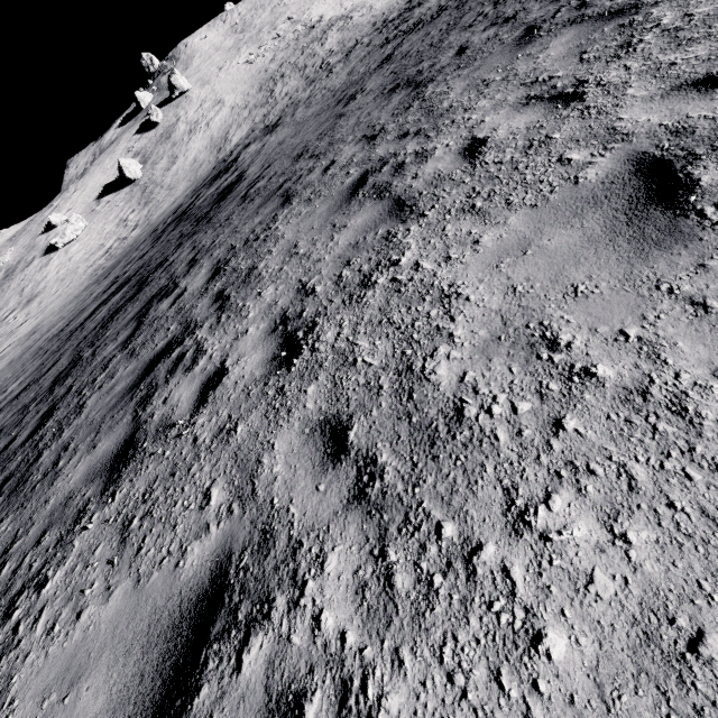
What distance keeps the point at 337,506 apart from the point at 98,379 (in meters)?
6.08

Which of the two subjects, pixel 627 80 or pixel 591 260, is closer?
pixel 591 260

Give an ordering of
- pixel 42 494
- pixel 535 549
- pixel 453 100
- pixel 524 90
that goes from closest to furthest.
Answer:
1. pixel 535 549
2. pixel 42 494
3. pixel 524 90
4. pixel 453 100

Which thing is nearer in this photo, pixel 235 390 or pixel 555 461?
pixel 555 461

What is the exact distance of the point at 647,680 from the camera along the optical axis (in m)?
1.15

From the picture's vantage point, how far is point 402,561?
171cm

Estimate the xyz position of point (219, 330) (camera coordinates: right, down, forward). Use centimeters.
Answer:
(-183, -37, 470)

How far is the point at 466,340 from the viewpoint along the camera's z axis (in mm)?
2400

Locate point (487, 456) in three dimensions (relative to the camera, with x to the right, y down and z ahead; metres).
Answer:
(0.66, 0.50, 1.84)

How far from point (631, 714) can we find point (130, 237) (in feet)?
119

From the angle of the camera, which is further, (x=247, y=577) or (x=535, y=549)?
(x=247, y=577)

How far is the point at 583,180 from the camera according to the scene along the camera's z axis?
9.50 feet

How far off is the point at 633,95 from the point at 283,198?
6315mm

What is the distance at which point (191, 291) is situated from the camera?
686 cm

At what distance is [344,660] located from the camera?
5.15 feet

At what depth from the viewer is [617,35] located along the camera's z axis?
4.38m

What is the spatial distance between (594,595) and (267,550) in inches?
63.9

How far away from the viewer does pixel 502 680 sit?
130cm

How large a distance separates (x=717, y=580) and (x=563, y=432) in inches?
27.2

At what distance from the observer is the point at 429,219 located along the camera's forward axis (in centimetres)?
373

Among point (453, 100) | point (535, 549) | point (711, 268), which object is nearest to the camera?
point (535, 549)

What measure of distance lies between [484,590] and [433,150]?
5159 mm

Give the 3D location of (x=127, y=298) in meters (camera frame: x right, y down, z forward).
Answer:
(-6.81, -1.76, 10.55)
